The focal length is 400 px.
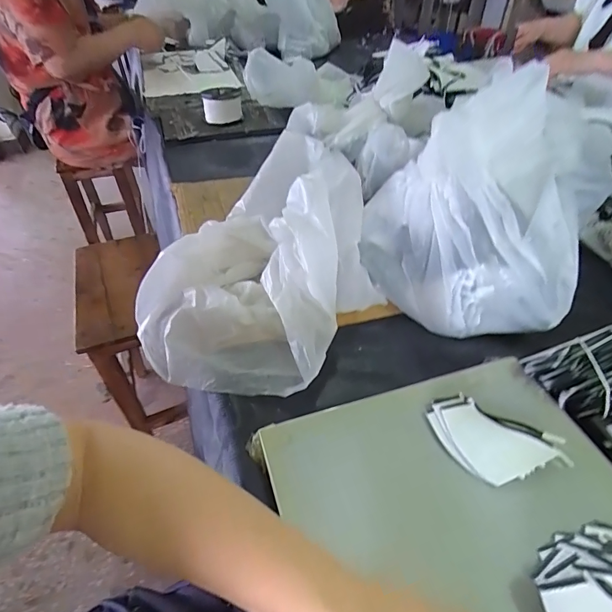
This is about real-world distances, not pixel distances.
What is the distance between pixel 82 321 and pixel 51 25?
0.864 metres

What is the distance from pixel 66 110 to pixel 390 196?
1087 mm

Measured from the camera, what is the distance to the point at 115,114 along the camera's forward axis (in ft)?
3.789

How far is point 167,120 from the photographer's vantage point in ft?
3.060

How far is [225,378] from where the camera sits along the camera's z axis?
1.376 ft

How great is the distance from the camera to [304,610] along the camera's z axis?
204 mm

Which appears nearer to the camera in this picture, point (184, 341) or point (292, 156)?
point (184, 341)

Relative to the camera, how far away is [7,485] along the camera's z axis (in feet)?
0.678

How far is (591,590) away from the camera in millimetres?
255

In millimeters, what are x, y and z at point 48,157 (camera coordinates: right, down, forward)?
(-1278, -737, 1989)

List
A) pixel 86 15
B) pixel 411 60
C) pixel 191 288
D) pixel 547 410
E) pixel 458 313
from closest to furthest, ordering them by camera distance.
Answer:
1. pixel 547 410
2. pixel 458 313
3. pixel 191 288
4. pixel 411 60
5. pixel 86 15

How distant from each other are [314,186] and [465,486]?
359mm

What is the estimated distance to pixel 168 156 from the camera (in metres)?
0.867

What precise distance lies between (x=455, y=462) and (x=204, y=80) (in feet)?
4.170

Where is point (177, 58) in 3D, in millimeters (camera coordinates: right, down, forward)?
(-385, -739, 1195)

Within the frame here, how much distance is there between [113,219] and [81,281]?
3.141ft

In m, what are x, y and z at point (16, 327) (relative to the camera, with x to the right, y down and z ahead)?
(-1.043, 0.077, 1.441)

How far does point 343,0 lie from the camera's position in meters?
2.179

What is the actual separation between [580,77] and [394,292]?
109.8cm

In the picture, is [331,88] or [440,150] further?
[331,88]

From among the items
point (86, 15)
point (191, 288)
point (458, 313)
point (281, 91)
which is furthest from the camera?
point (86, 15)

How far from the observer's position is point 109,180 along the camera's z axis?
1.467 m
